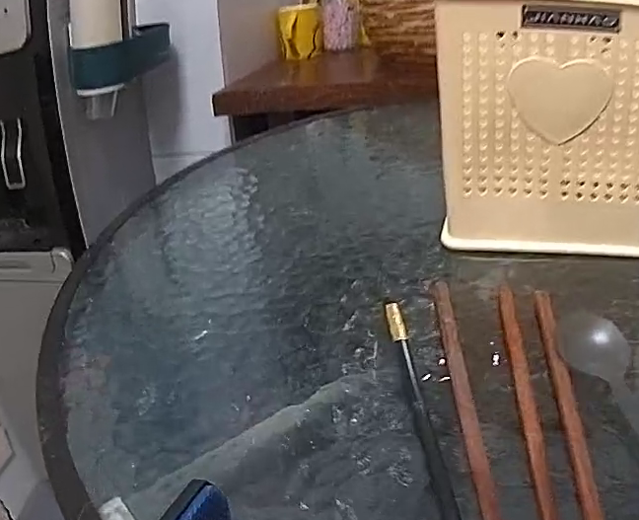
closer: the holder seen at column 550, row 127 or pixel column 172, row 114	The holder seen at column 550, row 127
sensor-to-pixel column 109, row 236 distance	18.2 inches
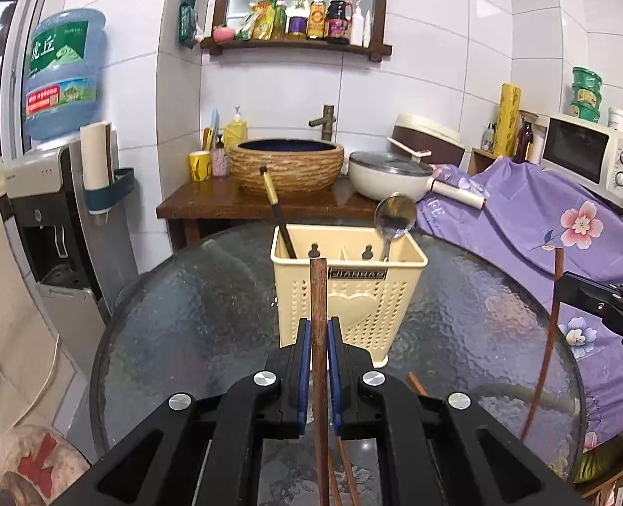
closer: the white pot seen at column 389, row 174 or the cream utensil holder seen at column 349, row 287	The cream utensil holder
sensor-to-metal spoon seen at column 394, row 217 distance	10.8 inches
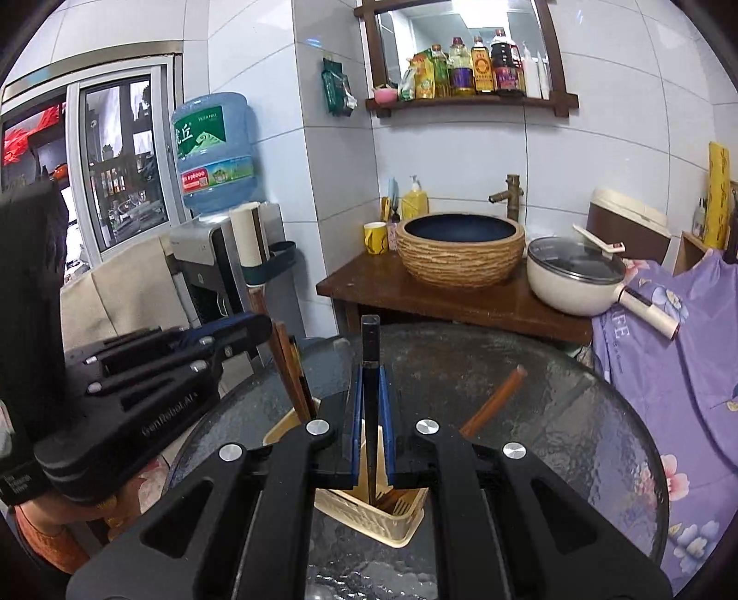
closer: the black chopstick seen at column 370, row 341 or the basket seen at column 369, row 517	The black chopstick
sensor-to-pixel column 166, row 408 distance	2.8 inches
